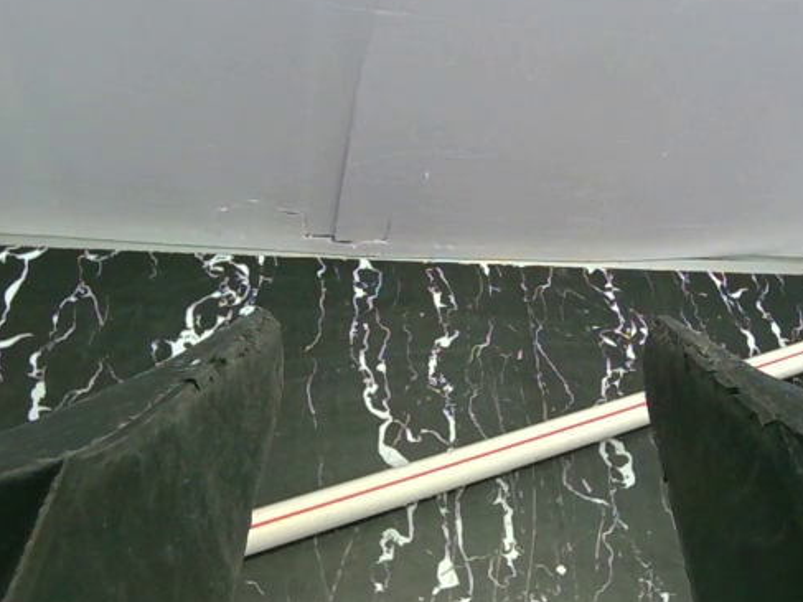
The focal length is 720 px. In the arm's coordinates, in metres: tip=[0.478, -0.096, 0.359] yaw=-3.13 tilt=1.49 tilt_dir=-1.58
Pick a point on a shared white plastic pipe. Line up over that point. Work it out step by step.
Shared white plastic pipe: at (307, 515)
Spot straight below the gripper: (327, 600)
Offset right in the picture ~ -0.018 m
Offset up in the picture ~ 0.045 m
Picture right, in the arm's axes = (cos(yaw), sin(yaw)) = (cos(-3.13), sin(-3.13)) = (-1.000, -0.012)
Picture up, in the arm's axes = (-sin(yaw), cos(yaw)) = (0.012, -1.000)
Move = offset right * picture right + offset up * picture up = -0.018 * (-1.000, -0.012) + 0.045 * (0.012, -1.000) = (0.019, -0.045) m
Target = tip + move = (0.478, -0.096) + (0.019, -0.045) = (0.497, -0.141) m
Distance to move = sqrt(0.019**2 + (-0.045)**2) = 0.049 m
Lined up to begin with (within 0.02 m)? 0.049 >= 0.02, so no
